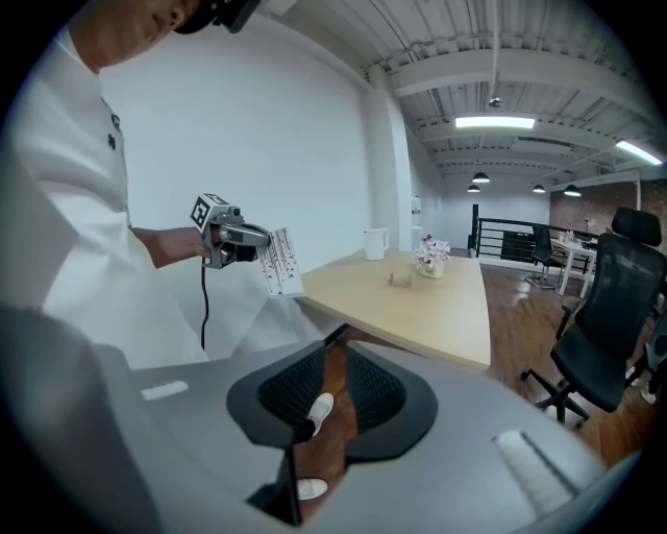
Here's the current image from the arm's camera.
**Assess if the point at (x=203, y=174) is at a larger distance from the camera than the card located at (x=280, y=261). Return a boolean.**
true

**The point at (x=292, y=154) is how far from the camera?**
Approximately 87.5 cm.

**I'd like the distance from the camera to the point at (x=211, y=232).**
Looks like 26.2 cm.

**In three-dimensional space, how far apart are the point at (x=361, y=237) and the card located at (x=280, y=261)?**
Looks like 130.1 cm.

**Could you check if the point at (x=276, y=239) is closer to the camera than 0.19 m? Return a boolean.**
false

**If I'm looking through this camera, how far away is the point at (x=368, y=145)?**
The point at (x=368, y=145) sits about 144.9 cm away.

